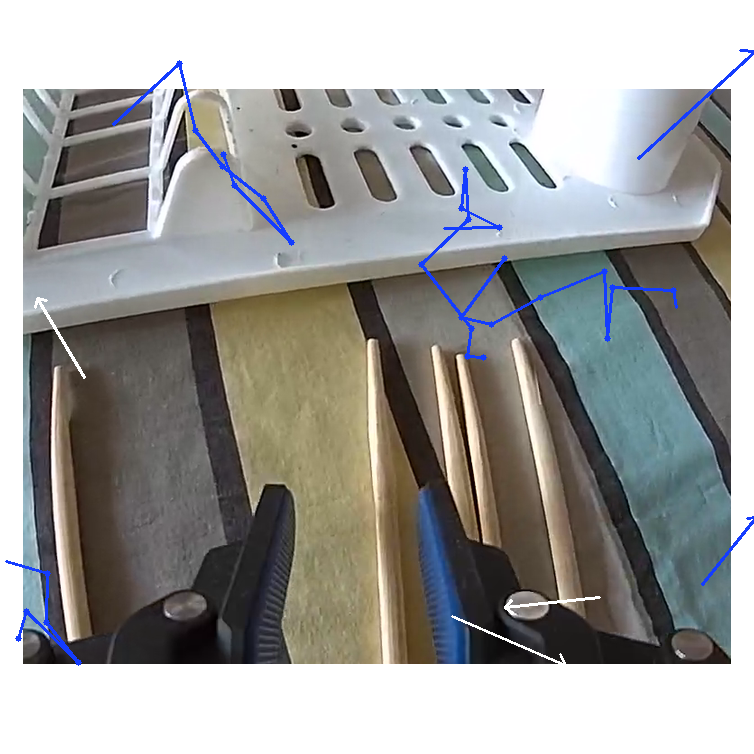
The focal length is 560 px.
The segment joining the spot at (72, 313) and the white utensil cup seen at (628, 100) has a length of 20 centimetres.
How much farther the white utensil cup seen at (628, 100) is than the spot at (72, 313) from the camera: 3 centimetres.
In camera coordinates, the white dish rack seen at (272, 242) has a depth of 17 centimetres.
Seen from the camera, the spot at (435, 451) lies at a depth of 15 centimetres.
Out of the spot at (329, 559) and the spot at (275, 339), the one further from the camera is the spot at (275, 339).
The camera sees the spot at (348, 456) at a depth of 15 centimetres.
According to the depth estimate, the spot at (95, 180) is 17 centimetres from the camera.
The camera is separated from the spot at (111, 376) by 15 centimetres.
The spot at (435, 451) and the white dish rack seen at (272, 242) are 8 centimetres apart.
